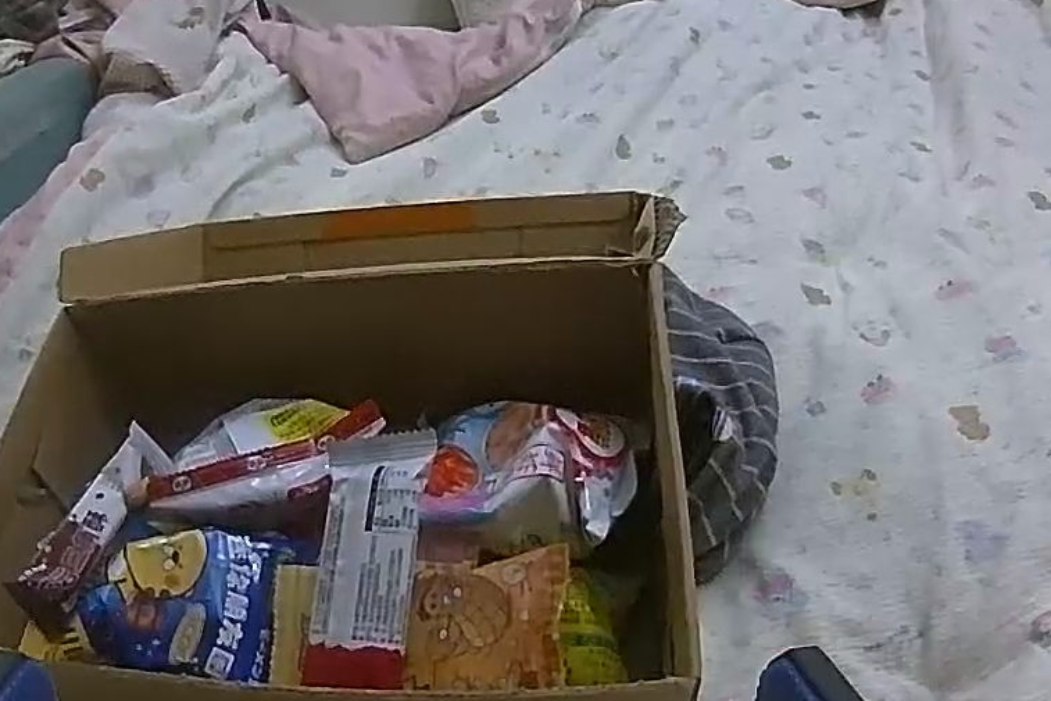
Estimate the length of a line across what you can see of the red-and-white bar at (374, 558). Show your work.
Physical size: about 3.6 cm
Endpoints: (319, 551), (417, 565)
Size in the image = sqrt((417 - 319)^2 + (565 - 551)^2) = 99 px
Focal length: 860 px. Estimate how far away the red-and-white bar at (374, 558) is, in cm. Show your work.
Distance = focal length * physical size / size in the image = 860 * 3.6 / 99 = 31.3 cm
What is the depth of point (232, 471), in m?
0.341
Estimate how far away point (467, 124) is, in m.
0.843
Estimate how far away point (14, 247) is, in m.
0.617
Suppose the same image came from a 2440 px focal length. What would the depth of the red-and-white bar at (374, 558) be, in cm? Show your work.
Distance = focal length * physical size / size in the image = 2440 * 3.6 / 99 = 88.7 cm
